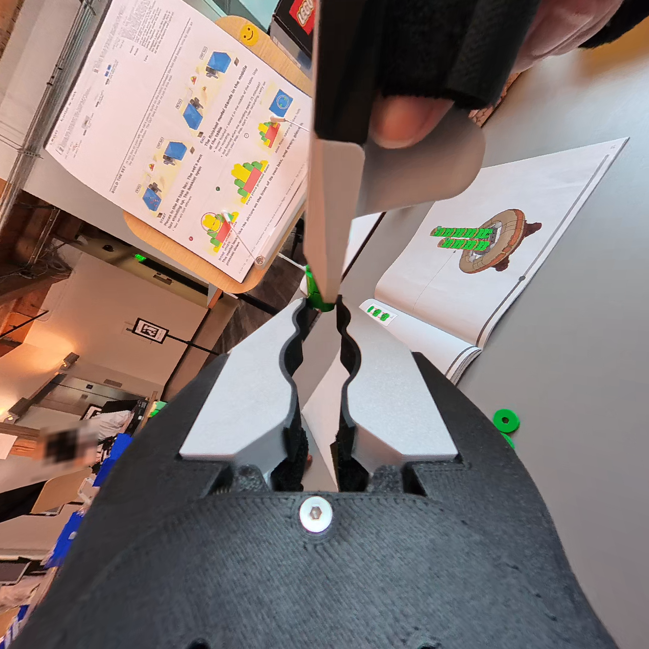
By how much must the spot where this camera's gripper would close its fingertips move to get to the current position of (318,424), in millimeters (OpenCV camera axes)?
(-7, 145, 202)

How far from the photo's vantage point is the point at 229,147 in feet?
1.314

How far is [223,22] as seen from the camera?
1.216 ft

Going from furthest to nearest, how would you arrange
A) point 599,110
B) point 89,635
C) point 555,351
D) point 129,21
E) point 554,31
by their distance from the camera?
point 129,21
point 599,110
point 555,351
point 554,31
point 89,635

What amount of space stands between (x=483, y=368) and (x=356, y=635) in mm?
221

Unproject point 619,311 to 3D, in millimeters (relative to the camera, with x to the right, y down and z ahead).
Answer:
(184, -8, 170)

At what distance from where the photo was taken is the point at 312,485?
31.7cm

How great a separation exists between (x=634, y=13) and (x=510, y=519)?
164 mm

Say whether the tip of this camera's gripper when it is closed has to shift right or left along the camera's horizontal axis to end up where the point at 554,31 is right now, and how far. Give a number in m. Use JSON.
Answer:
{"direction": "right", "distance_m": 0.074}

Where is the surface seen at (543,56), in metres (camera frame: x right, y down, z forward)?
(0.079, -0.097, 0.099)

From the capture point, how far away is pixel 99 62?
41.4 cm

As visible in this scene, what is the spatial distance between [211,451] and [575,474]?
7.82 inches

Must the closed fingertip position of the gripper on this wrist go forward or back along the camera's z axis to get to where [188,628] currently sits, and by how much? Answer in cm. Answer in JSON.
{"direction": "back", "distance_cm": 11.4}

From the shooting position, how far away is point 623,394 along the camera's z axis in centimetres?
15.3

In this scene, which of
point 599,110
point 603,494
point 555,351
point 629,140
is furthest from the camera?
point 599,110

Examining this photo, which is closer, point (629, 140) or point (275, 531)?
point (275, 531)

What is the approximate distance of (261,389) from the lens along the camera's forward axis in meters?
0.081

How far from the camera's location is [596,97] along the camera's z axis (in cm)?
24.6

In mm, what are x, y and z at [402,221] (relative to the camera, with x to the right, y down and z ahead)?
(117, -156, 410)

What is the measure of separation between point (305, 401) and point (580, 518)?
0.309 m

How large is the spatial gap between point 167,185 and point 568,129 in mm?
487

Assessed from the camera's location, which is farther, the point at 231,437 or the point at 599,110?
the point at 599,110

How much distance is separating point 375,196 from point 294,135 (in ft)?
1.264

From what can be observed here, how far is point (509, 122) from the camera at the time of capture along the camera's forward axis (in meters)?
0.321

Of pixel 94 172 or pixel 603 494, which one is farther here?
pixel 94 172

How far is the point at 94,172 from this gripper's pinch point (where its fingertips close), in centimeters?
47.7

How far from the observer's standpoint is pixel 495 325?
0.750ft
